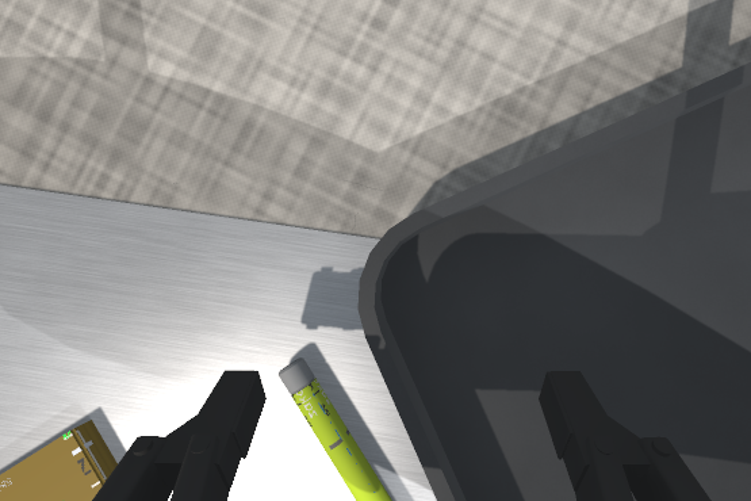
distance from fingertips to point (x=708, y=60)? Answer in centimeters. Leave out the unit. 18.3
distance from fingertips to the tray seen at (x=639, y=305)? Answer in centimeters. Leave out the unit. 10.4
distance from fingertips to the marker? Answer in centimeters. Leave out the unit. 5.0
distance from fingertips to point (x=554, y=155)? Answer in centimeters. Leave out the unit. 9.3
